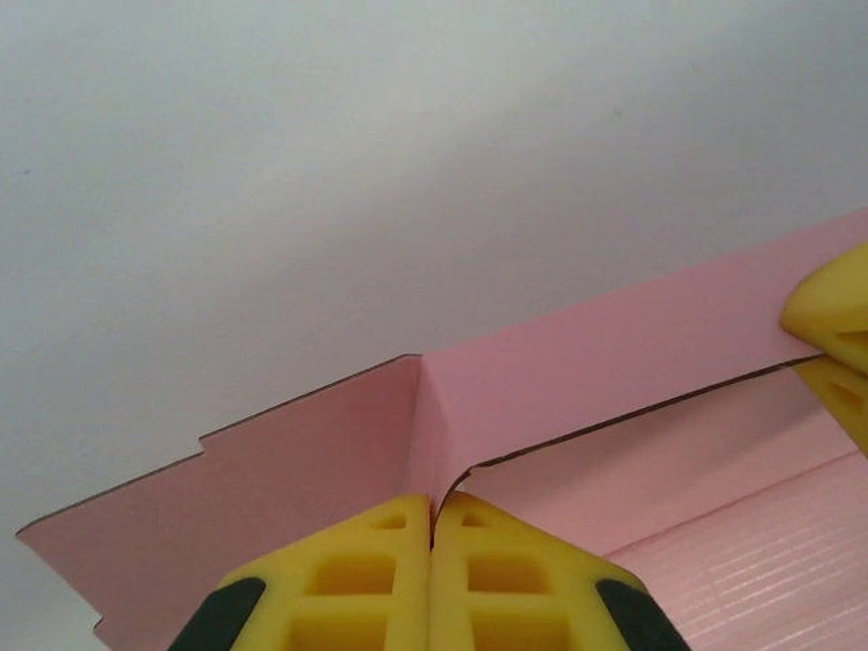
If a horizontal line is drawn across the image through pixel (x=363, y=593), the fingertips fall above it.
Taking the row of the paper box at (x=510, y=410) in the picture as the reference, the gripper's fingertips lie below it.
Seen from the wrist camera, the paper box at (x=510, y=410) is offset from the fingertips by 1.2 cm right.
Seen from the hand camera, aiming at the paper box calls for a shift up.
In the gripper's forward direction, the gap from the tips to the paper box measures 0.8 cm.
